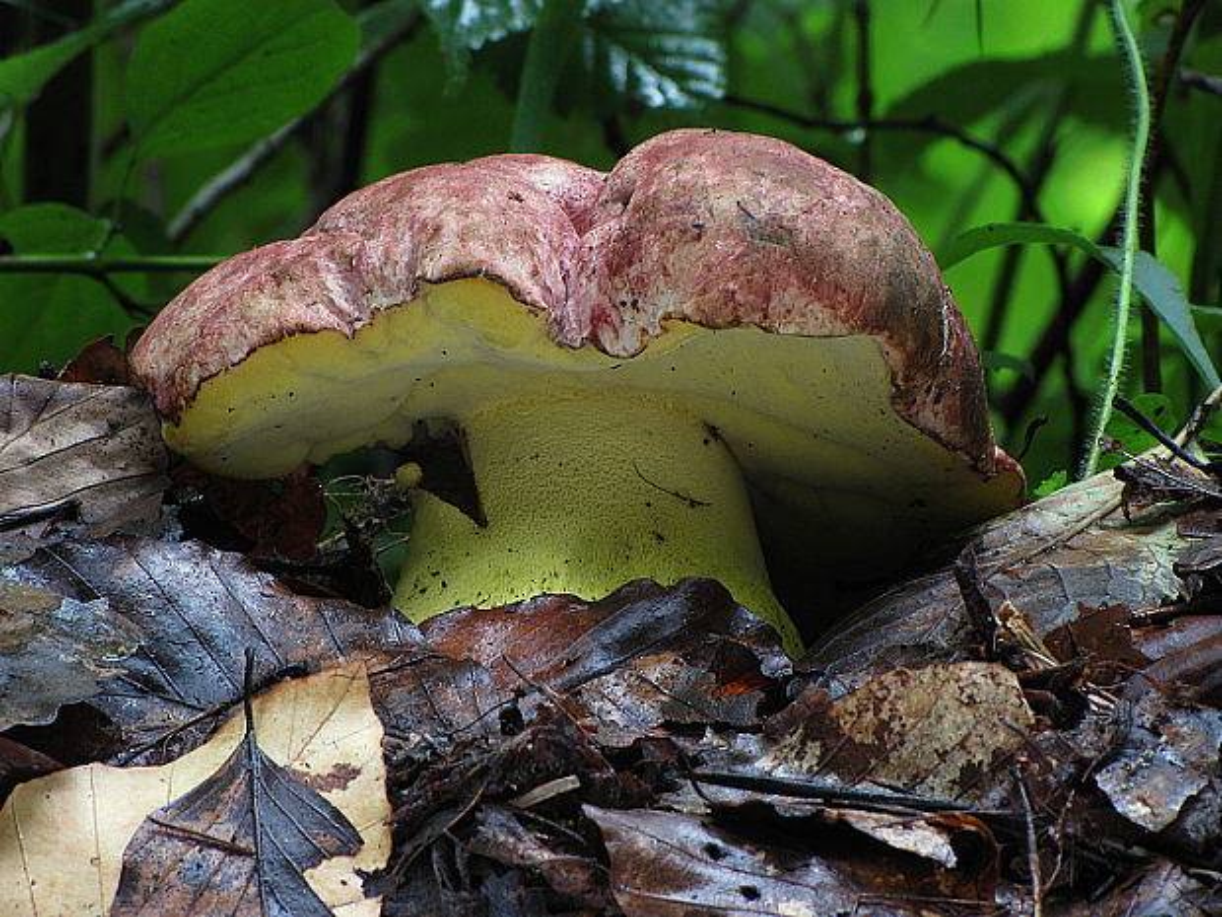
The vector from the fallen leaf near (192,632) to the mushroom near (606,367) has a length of 79 mm.
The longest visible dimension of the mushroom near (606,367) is 139 mm.
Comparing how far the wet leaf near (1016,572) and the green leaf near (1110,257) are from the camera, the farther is the green leaf.
